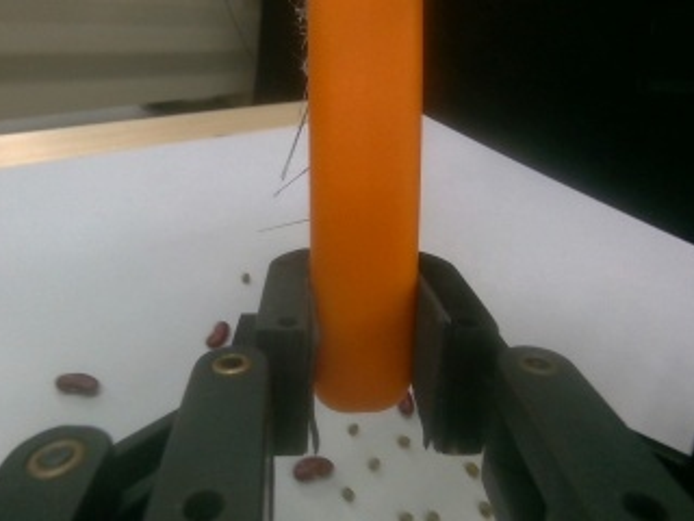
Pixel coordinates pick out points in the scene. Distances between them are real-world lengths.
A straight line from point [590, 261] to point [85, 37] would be 138.9 centimeters long.
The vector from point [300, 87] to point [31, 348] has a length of 130.9 centimeters.
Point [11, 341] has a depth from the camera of 20.4 centimeters.
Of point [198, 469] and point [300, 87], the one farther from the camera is point [300, 87].
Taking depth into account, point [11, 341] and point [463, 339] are 21.6 centimeters apart.
